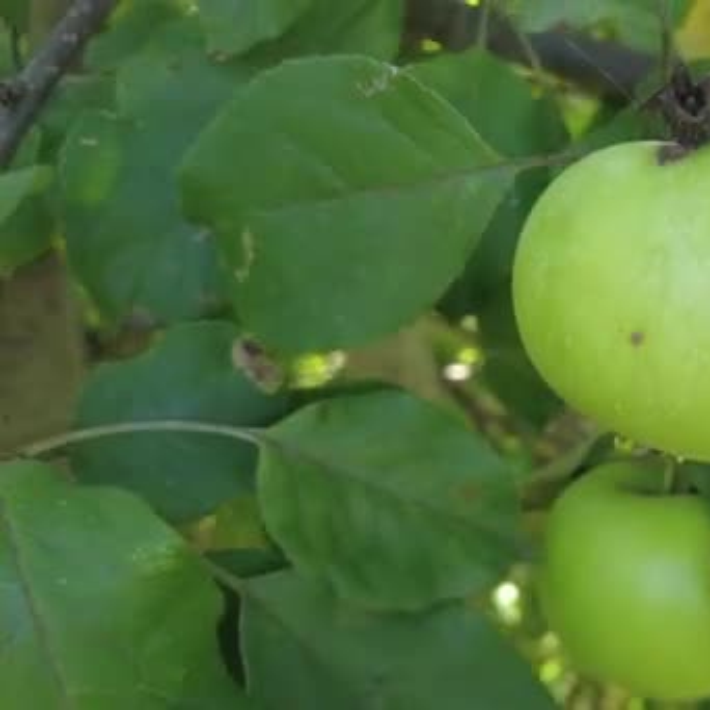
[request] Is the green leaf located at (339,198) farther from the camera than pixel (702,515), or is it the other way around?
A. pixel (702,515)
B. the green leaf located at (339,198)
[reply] A
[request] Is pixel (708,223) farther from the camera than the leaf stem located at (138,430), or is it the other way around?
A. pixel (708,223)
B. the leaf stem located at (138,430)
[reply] B
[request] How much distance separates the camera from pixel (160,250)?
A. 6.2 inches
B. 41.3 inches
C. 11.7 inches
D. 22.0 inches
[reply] D
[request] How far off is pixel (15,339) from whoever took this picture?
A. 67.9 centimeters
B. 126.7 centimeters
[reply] A
